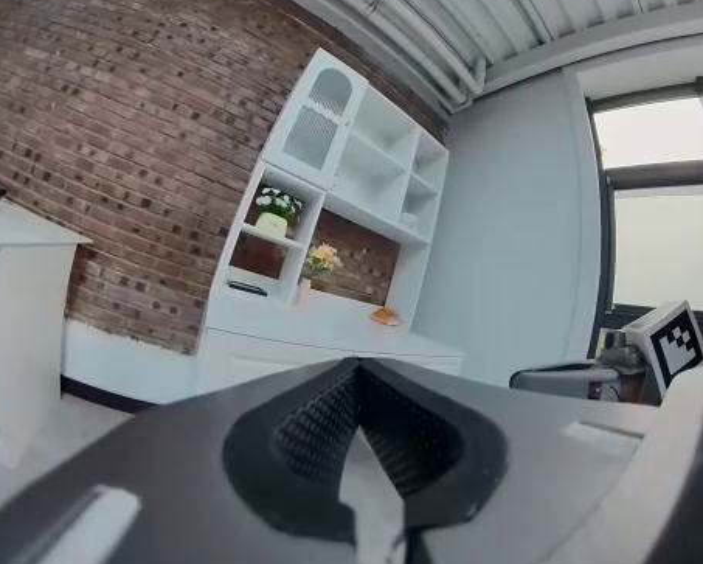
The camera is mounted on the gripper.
- depth reading for the point at 443,52 (cm): 105.6
- depth to the point at 337,317 (cm): 105.3
- the point at 439,327 depth value (cm): 150.7
- measured depth of the point at 335,194 (cm): 96.4
